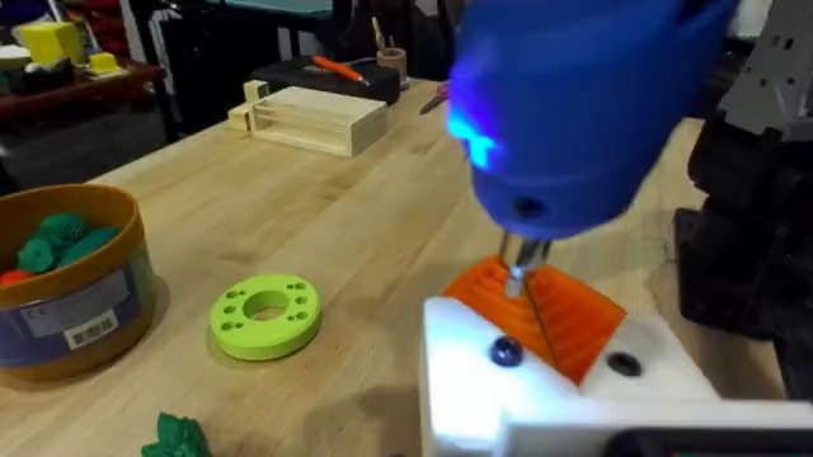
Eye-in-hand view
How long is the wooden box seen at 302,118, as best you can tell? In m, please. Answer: Around 0.214 meters
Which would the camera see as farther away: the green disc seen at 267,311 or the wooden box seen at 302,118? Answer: The wooden box
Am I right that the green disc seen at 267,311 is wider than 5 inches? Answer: No
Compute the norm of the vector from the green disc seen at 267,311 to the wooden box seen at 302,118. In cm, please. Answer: Around 39.0 centimeters
